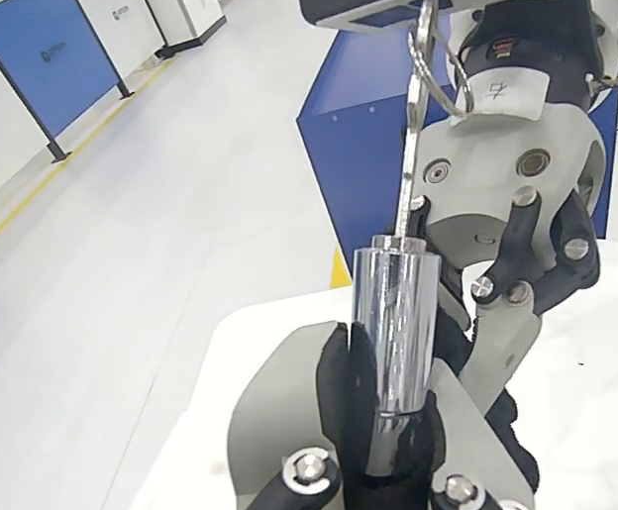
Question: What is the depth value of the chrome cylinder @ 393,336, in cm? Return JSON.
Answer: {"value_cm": 10.4}

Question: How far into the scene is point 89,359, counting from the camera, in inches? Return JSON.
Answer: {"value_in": 74.5}

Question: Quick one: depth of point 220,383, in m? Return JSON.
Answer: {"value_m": 0.635}

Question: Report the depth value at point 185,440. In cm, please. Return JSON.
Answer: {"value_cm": 51.9}

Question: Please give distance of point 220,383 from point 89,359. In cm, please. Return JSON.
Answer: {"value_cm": 146.3}

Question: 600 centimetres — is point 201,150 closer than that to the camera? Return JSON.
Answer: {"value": true}

